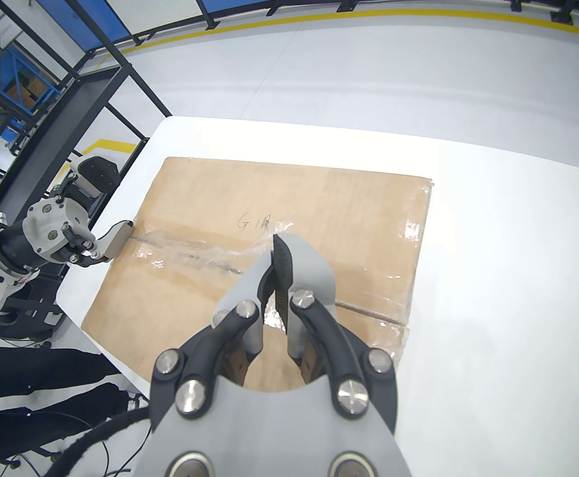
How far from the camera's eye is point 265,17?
6.453ft

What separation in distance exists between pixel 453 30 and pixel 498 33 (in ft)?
0.879

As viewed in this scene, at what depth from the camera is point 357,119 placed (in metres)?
1.213

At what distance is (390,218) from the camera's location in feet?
0.569

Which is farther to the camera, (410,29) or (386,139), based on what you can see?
(410,29)

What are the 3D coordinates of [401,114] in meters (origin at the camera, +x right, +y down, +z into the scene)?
(0.646, -0.701, 1.136)

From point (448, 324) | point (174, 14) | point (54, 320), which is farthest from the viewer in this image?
point (174, 14)

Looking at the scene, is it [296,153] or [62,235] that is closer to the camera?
[62,235]

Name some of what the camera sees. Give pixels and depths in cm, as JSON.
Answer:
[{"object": "box", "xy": [316, 203], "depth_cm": 19.8}]

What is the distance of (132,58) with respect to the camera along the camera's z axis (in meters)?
2.589

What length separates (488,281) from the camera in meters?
0.268

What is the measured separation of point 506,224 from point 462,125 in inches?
43.19

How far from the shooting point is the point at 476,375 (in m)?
0.244

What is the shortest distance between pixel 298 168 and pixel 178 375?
19.5 centimetres

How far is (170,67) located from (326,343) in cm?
304.5

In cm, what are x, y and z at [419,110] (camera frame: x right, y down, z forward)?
(73.1, -71.4, 111.3)

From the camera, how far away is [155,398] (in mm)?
63

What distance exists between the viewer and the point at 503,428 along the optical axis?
0.719 feet
